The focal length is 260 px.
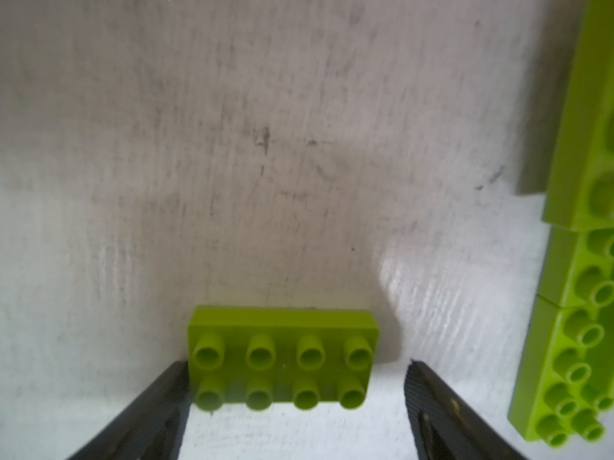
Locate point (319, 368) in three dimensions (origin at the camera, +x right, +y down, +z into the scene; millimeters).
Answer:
(4, 44, 87)

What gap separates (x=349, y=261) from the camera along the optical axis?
3.50 inches

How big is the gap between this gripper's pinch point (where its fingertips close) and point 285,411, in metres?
0.023

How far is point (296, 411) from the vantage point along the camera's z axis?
107 millimetres

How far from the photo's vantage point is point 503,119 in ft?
0.266

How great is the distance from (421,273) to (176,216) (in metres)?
0.085

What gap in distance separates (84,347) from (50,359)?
0.013 metres

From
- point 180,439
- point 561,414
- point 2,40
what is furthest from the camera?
point 561,414

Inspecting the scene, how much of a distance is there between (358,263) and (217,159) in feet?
0.182

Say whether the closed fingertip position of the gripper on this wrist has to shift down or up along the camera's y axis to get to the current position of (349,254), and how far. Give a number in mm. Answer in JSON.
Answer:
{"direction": "up", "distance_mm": 42}

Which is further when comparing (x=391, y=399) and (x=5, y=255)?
(x=391, y=399)

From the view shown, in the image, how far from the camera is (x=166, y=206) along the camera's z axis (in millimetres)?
76

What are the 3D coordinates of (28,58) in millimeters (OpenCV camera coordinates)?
(-69, -40, 61)

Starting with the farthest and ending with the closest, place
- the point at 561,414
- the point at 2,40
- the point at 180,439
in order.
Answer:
the point at 561,414, the point at 180,439, the point at 2,40

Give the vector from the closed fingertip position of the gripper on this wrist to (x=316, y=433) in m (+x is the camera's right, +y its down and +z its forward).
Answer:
(0.007, 0.033, 0.017)

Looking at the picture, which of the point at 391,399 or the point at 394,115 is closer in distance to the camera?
the point at 394,115

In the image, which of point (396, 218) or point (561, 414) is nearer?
point (396, 218)

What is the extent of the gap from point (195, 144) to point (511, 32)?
93 mm

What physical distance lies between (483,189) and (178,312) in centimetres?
11.0

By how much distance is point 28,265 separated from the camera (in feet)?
0.249

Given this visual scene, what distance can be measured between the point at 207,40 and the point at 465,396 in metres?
0.158

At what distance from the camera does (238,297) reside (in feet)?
0.289

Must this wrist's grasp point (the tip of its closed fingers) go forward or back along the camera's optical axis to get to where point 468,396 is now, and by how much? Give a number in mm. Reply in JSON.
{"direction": "forward", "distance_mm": 22}

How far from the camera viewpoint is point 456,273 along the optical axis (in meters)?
0.096

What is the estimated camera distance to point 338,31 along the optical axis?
0.068m

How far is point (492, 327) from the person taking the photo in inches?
4.19

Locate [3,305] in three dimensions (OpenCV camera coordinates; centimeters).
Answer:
(-9.8, 2.3, 7.9)
